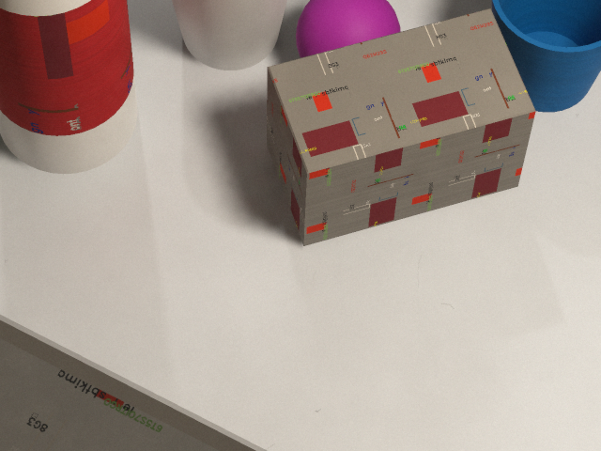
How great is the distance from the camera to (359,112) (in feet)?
3.298

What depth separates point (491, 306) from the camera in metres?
1.044

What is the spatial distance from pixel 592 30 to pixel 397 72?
0.460ft

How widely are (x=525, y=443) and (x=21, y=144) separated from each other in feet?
1.003

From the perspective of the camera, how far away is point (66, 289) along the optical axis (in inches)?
41.09

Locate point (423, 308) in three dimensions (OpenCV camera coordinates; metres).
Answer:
(0.064, 0.043, 1.043)

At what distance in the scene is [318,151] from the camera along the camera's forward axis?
3.261ft

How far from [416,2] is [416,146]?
0.158 meters

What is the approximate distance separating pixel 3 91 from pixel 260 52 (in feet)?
0.502

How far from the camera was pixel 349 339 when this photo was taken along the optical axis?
3.391 ft

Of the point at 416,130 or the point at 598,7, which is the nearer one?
the point at 416,130

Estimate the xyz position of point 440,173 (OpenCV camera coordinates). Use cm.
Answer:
(7.2, -2.7, 103.5)

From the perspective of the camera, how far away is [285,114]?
39.54 inches

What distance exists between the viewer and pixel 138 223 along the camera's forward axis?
1063mm

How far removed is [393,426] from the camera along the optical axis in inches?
39.82

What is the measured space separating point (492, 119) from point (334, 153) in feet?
0.267

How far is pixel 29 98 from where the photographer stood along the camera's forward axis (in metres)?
1.011

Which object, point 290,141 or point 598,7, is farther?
point 598,7

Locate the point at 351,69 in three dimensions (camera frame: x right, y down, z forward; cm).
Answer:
(2.6, -7.8, 101.7)

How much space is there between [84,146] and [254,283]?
0.114 m
